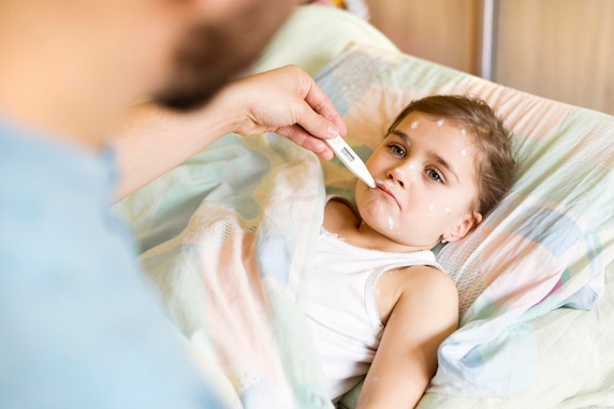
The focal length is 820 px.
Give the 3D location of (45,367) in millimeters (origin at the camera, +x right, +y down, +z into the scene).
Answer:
(-135, 84, 424)

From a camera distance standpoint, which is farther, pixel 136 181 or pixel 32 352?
pixel 136 181

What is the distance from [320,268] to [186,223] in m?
0.30

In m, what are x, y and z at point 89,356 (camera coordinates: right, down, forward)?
(-0.12, 0.08, 0.44)

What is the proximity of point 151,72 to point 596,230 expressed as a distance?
1.07 meters

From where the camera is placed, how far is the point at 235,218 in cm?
141

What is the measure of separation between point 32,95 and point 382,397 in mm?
844

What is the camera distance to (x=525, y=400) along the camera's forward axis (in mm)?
1217

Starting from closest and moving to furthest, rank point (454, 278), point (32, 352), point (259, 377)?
point (32, 352)
point (259, 377)
point (454, 278)

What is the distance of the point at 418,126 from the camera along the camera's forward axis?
1440 mm

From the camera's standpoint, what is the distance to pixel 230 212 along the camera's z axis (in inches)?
56.2

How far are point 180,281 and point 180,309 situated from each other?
51 mm

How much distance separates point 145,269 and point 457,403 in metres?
0.54

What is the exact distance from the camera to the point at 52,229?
432mm

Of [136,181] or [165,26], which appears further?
[136,181]

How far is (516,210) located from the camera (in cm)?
141

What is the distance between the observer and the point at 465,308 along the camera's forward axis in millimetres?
1325

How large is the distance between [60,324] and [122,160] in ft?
2.46

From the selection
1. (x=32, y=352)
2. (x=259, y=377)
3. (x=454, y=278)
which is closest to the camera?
(x=32, y=352)

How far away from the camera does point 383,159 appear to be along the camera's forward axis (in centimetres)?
143

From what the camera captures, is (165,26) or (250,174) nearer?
(165,26)

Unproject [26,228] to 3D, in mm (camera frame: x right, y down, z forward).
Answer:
(-145, 12, 423)

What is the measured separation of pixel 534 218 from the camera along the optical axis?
1390 mm
